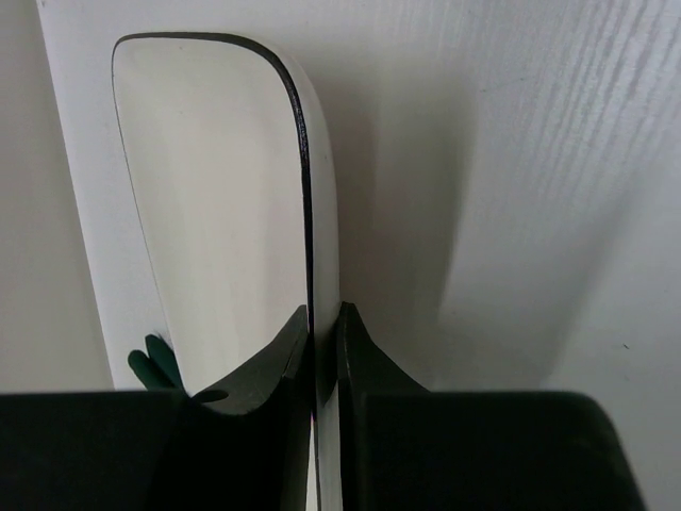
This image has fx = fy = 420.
**Question:** Give the depth of the point at (460, 228) relative to the camera.
**Answer:** The depth is 13.1 centimetres.

**Question:** Given 7 centimetres, is the point at (496, 128) nearer the camera than that?
**Answer:** No

**Question:** In this picture, how far from the camera is the point at (13, 350)?
**Answer:** About 52.0 centimetres.

